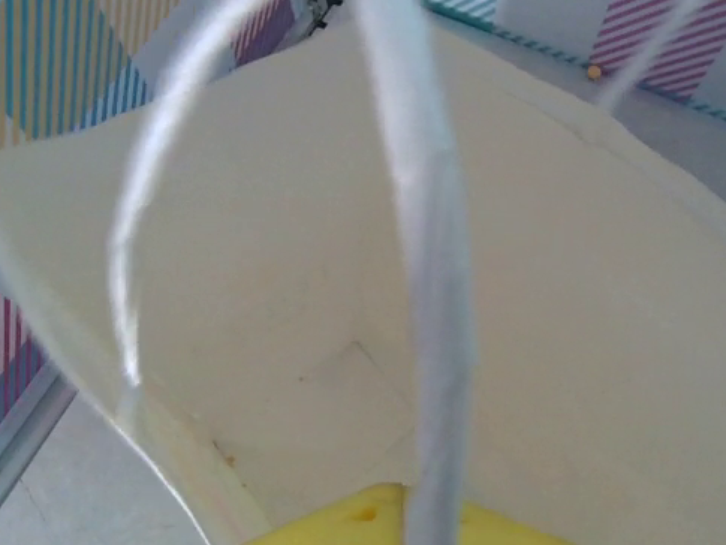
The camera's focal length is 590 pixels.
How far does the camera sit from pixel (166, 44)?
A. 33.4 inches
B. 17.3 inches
B
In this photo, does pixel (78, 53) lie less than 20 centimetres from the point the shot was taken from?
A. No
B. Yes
A
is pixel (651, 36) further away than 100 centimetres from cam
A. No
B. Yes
A
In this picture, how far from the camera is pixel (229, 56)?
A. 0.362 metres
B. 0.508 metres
B
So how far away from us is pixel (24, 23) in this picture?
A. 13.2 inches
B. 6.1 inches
A
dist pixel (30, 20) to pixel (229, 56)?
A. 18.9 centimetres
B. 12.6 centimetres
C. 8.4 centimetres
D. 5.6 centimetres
A
